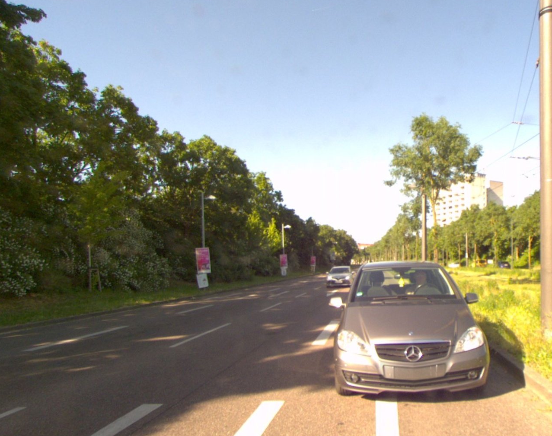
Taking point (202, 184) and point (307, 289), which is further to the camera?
point (202, 184)

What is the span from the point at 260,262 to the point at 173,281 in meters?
19.1

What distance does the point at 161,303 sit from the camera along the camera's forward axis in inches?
784

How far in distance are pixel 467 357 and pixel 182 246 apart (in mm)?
28736

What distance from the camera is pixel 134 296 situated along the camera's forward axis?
70.6ft

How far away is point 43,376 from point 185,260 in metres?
23.4

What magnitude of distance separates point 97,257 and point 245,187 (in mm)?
11742

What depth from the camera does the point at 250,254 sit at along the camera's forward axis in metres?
42.9

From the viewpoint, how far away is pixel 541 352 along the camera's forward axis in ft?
16.4

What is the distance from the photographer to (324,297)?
19424mm

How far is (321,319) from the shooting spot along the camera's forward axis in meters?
11.9

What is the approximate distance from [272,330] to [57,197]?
1712 cm

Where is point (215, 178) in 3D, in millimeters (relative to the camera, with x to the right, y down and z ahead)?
(-3845, -2696, 30471)

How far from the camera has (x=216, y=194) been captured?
107 ft

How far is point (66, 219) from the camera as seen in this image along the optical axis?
23.9m

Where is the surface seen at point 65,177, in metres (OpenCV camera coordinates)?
(-10.38, -1.86, 23.87)

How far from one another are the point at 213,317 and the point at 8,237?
33.7 feet

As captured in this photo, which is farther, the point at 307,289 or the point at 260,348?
the point at 307,289

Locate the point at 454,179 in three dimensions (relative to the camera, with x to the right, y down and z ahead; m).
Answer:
(7.79, -1.72, 16.18)

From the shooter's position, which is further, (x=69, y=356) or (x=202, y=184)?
(x=202, y=184)

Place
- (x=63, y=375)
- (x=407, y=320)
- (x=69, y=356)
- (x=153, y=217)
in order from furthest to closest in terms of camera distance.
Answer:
(x=153, y=217), (x=69, y=356), (x=63, y=375), (x=407, y=320)

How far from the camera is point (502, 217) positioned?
42.6m

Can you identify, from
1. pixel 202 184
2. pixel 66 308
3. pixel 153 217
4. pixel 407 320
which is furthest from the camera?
pixel 202 184
